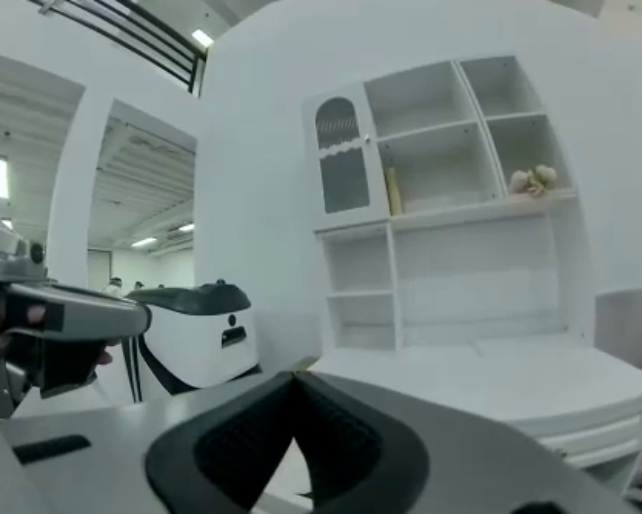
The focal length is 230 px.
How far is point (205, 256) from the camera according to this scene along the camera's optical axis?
1.503 m

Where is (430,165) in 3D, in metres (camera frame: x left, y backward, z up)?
(-0.480, -0.945, 0.396)

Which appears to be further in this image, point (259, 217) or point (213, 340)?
point (259, 217)

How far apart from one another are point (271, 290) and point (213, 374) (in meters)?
0.574

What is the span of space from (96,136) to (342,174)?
1471 millimetres

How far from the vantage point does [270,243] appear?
1.276 meters

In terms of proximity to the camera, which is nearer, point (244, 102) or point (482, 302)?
point (482, 302)

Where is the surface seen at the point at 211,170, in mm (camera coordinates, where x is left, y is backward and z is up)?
(798, -1547, 656)

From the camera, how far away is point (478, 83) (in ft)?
2.524

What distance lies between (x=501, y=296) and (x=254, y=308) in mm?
1217

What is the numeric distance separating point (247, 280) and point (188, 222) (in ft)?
11.614

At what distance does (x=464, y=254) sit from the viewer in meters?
0.889

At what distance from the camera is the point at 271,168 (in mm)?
1300

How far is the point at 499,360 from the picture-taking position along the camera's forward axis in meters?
0.608

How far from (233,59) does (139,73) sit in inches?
31.62

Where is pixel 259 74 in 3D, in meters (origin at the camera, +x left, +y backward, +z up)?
(0.415, -1.412, 1.345)

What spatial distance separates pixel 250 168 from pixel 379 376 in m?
1.328

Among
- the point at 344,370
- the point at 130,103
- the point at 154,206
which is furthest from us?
the point at 154,206

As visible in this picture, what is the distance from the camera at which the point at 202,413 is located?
2.52 inches

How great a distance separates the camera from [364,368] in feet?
2.338

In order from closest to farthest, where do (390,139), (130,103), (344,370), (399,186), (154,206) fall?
(344,370)
(390,139)
(399,186)
(130,103)
(154,206)

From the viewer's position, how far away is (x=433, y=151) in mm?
888

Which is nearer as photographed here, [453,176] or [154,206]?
[453,176]
